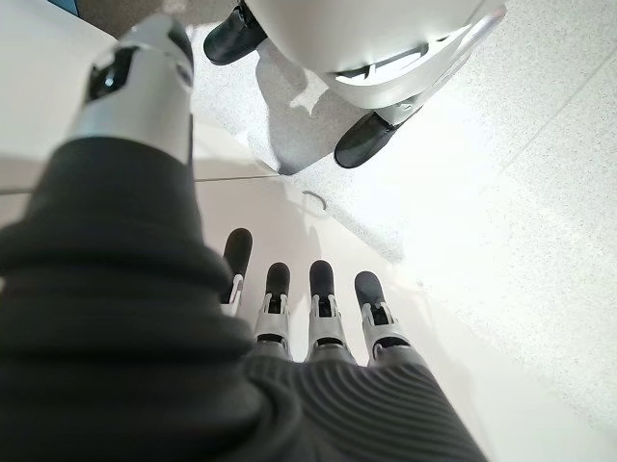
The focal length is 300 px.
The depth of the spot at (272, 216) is 283 mm.
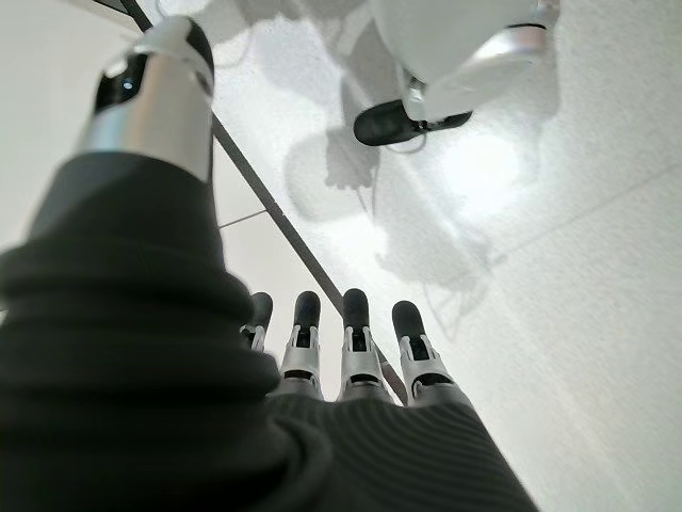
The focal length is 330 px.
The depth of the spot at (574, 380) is 604 mm.
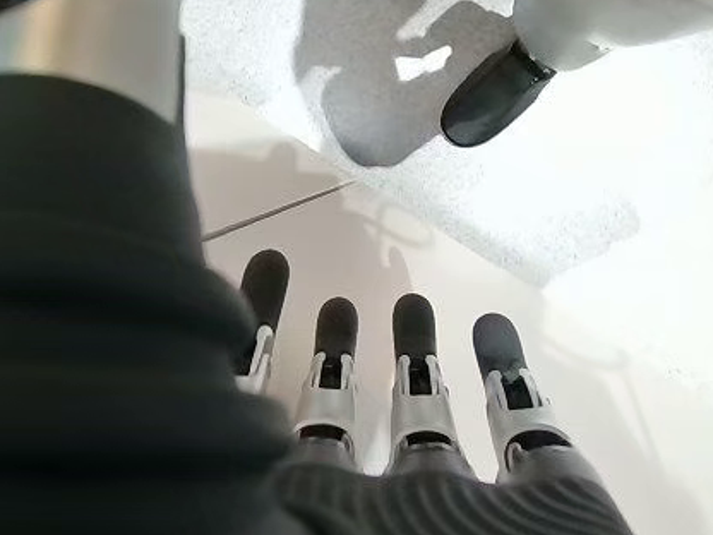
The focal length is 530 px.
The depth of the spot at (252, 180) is 283 mm.
